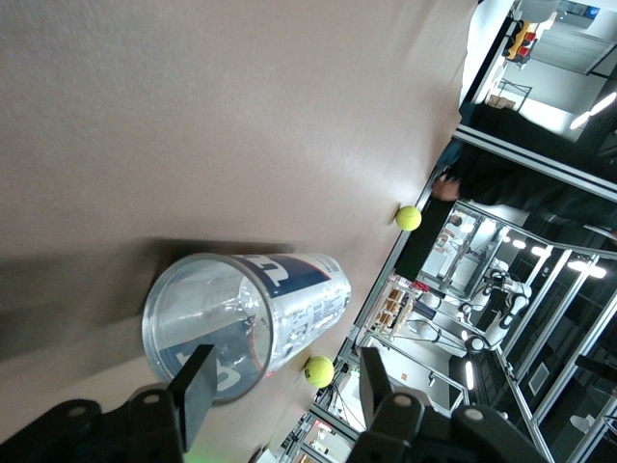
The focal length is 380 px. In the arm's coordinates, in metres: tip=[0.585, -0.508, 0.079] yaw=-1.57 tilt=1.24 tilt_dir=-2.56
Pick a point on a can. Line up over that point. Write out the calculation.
Can: pixel (280, 299)
Spot straight below the gripper: (161, 294)
Offset right in the image ≈ 0.029 m
Offset up in the image ≈ -0.002 m
Image right, in the arm's axes = (cos(yaw), sin(yaw)) = (cos(-1.57), sin(-1.57)) = (0.001, -1.000)
Image up, in the arm's axes = (-sin(yaw), cos(yaw)) = (1.000, 0.001)
Move = offset right × image right + offset up × image up = 0.029 × (0.001, -1.000) + (-0.002) × (1.000, 0.001) = (-0.002, -0.029) m
New position = tip + move = (0.585, -0.508) + (-0.002, -0.029) = (0.583, -0.537) m
Length of the move = √((-0.002)² + (-0.029)²) = 0.029 m
Lined up before moving (within 0.02 m)? 0.029 ≥ 0.02, so no
